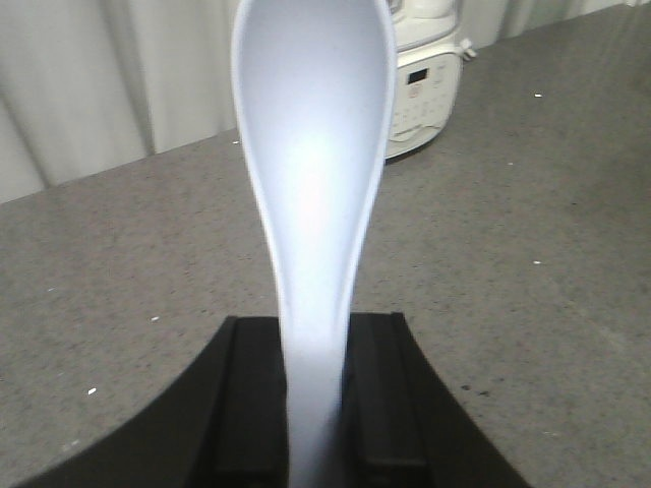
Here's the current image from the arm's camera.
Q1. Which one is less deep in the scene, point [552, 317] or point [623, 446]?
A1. point [623, 446]

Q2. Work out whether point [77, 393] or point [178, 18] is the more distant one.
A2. point [178, 18]

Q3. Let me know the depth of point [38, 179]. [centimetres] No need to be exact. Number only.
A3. 65

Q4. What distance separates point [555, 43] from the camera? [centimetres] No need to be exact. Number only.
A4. 92

